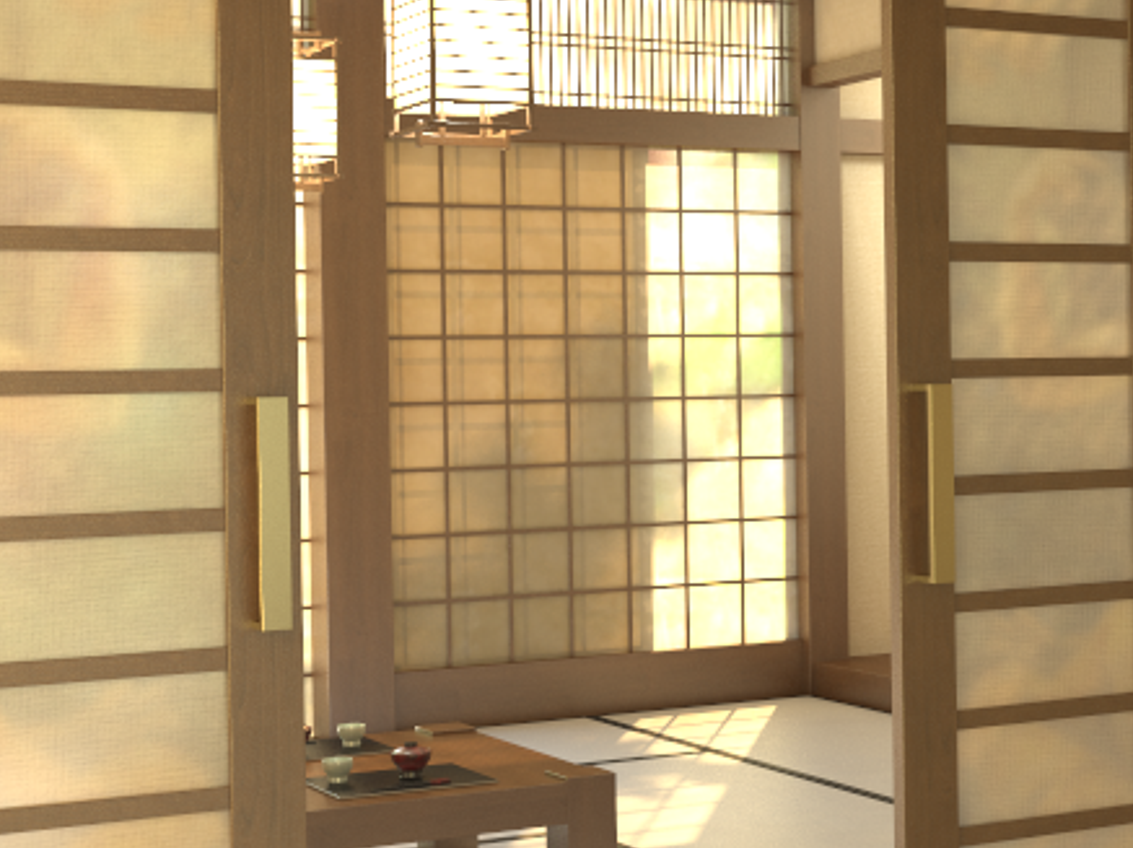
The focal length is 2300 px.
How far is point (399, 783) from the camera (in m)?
5.530
